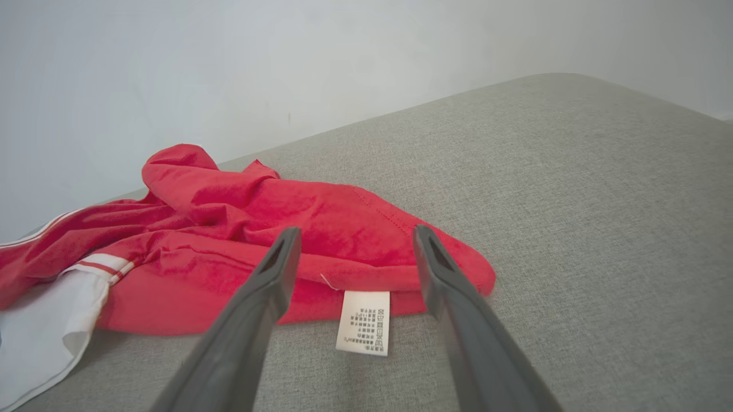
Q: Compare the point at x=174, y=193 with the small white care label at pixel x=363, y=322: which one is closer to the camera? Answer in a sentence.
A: The small white care label at pixel x=363, y=322 is nearer.
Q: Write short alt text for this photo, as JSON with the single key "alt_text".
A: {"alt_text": "A red and white garment with a printed tag lies on a grey surface, with two dark gripper fingers in front of it."}
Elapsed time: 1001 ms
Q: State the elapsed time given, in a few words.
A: 1001 ms
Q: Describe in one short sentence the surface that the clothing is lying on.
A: It is lying on a grey, fabric-like surface next to a pale wall.
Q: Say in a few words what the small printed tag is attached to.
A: the red garment
